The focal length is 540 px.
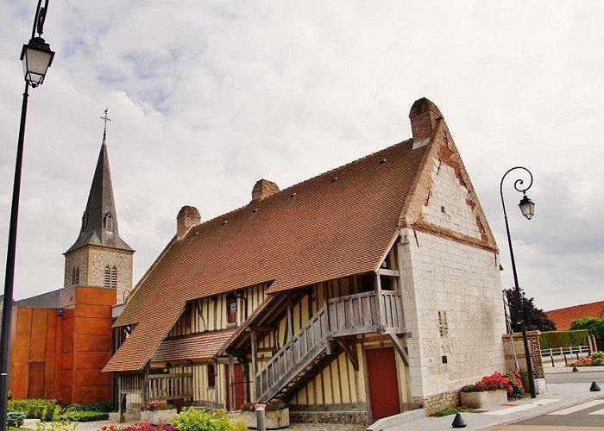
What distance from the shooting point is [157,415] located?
16938mm

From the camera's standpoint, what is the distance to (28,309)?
23.1 metres

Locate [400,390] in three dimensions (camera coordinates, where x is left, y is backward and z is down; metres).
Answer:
(-2.47, -13.46, 4.39)

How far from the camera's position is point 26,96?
748cm

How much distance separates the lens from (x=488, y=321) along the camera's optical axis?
17.2 metres

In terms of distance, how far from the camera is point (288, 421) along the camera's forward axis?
47.6ft

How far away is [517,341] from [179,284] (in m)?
12.5

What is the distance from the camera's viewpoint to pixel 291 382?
586 inches

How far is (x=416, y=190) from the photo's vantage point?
48.8ft

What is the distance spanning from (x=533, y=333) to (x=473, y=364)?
9.01 feet

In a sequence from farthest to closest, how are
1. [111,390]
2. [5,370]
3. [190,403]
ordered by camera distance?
[111,390], [190,403], [5,370]

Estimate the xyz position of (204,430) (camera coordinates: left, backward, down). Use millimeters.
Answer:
(1611, -8938, 3573)

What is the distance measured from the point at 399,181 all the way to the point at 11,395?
58.5 ft

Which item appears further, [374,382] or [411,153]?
[411,153]

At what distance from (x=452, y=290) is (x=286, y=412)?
19.1 feet

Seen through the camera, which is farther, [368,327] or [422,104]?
[422,104]

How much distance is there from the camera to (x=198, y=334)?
19156 millimetres

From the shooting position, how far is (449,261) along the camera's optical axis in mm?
15867

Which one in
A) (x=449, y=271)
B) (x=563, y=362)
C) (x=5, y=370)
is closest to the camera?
(x=5, y=370)

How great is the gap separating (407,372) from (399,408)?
93cm

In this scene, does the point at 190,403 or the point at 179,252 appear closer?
the point at 190,403

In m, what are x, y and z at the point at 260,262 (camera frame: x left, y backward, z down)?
(1.37, -17.58, 1.54)

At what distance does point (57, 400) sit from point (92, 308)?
153 inches
